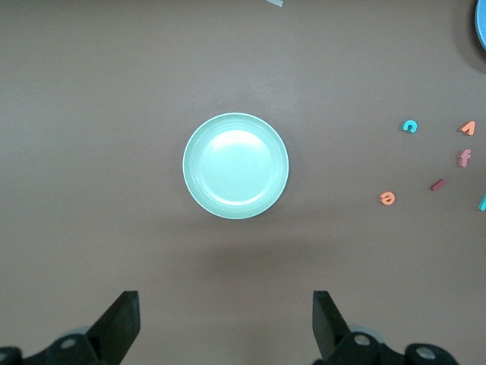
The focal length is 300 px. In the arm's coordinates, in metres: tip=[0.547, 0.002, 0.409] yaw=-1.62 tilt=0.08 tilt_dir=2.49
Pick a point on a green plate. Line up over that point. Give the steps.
Green plate: pixel (235, 163)
Spot straight below the gripper: (249, 185)
Offset right in the image ~ -0.025 m
Offset up in the image ~ 0.043 m
Image right, in the arm's axes = (cos(yaw), sin(yaw)) = (cos(-1.62), sin(-1.62)) = (-0.049, -0.999)
Image up, in the arm's axes = (-sin(yaw), cos(yaw)) = (0.999, -0.049)
Move = offset right * image right + offset up * image up = -0.025 * (-0.049, -0.999) + 0.043 * (0.999, -0.049) = (0.044, 0.023) m
New position = tip + move = (0.547, 0.002) + (0.044, 0.023) = (0.591, 0.025) m
Distance to move = sqrt(0.044**2 + 0.023**2) = 0.050 m
Lined up already (within 0.02 m)? 0.050 >= 0.02, so no
